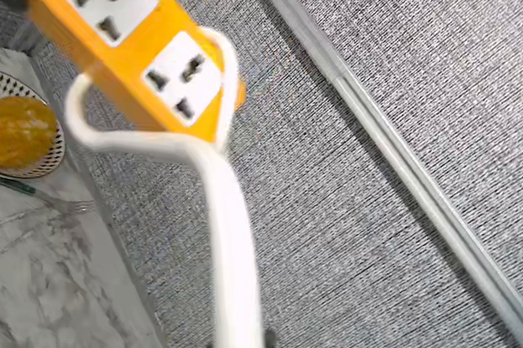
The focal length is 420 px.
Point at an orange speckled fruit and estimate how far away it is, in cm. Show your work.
Pixel: (12, 123)
Edges: (4, 169), (18, 96)
Size in pixels = √((18 − 4)² + (169 − 96)²) = 74 px
Actual size ≈ 10.7 cm
Distance = focal length × actual size / size in pixels = 420 × 10.7 / 74 = 60.7 cm
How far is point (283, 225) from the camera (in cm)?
66.7
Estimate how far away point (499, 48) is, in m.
0.54
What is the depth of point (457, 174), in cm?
54.4
